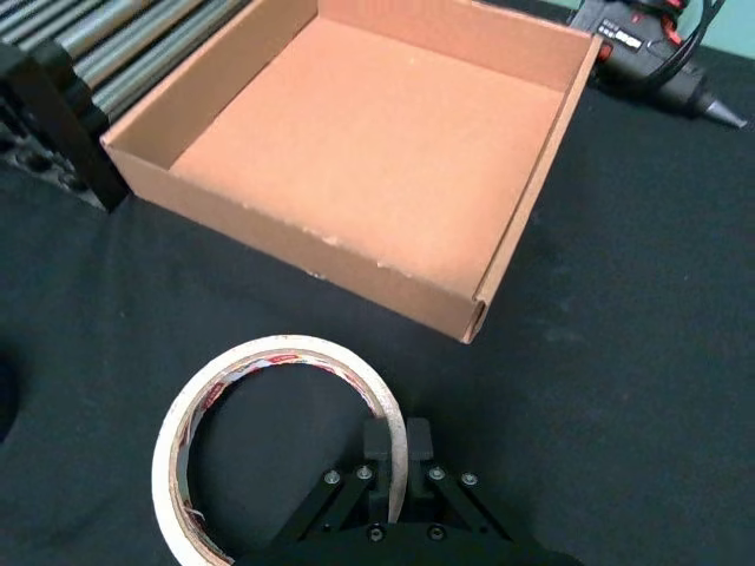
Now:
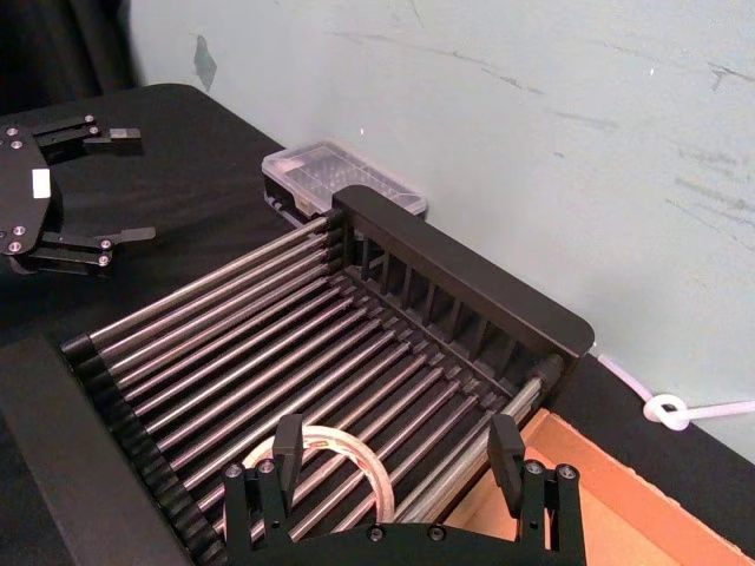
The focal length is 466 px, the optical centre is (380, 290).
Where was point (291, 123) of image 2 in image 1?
out of view
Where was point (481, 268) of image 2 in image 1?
out of view
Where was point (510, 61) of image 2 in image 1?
out of view
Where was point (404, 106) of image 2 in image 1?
out of view
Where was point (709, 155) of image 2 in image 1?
out of view
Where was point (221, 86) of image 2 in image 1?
out of view
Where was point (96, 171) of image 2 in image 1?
out of view
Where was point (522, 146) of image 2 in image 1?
out of view
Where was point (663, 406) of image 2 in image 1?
out of view
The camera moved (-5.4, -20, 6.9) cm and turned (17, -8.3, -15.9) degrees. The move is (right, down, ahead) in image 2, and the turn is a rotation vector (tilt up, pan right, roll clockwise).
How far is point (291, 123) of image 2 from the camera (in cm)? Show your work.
Match in image 1: out of view, so can't triangulate
Depth by eye ~ 58.8 cm
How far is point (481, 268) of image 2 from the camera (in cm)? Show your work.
Match in image 1: out of view, so can't triangulate
Depth by eye ~ 31.2 cm
